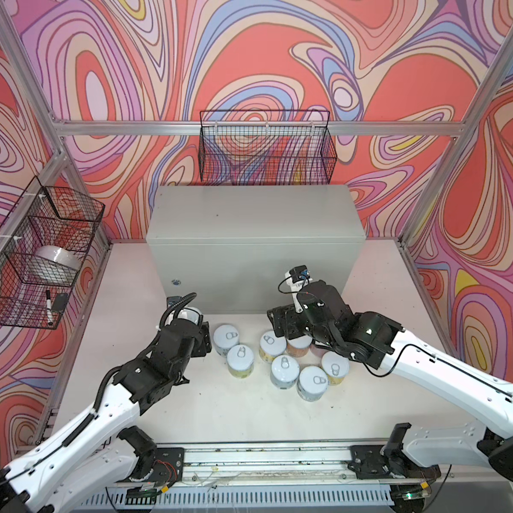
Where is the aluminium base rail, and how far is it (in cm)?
(230, 477), 73.1 cm
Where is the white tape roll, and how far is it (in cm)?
(54, 263), 71.3 cm
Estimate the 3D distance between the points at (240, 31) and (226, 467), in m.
1.062
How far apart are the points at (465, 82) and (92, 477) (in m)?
1.267
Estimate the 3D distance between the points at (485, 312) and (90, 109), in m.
1.239
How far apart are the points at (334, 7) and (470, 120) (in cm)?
50.2
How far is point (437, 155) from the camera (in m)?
1.016
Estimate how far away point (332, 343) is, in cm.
56.5
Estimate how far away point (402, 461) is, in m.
0.650
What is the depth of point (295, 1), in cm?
73.9
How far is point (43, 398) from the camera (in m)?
0.881
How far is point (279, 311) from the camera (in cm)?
65.9
